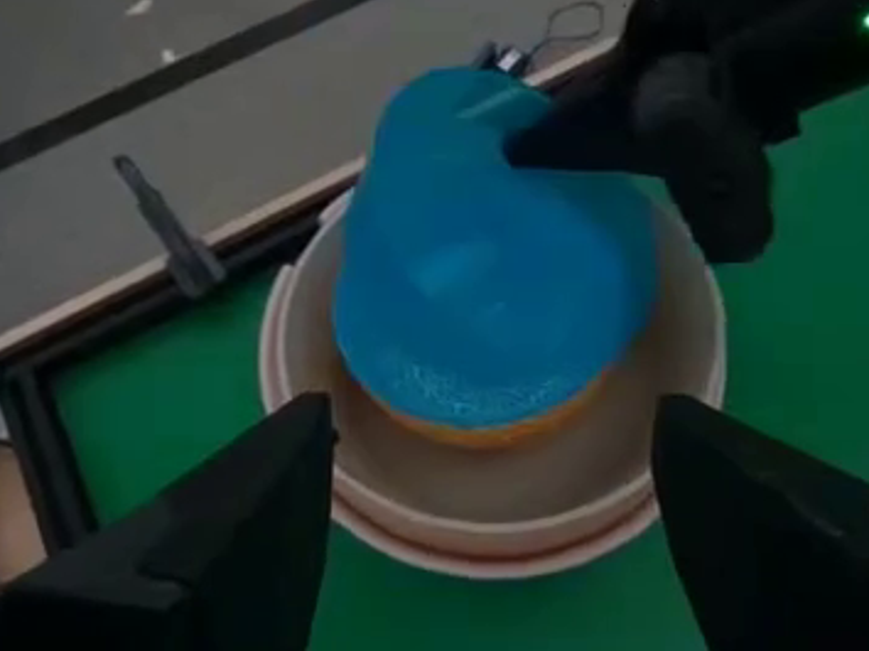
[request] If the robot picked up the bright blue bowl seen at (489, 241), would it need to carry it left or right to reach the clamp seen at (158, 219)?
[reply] left
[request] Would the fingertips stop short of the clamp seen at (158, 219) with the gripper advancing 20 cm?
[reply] yes
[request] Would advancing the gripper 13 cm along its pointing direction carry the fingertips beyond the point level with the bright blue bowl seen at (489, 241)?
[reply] no
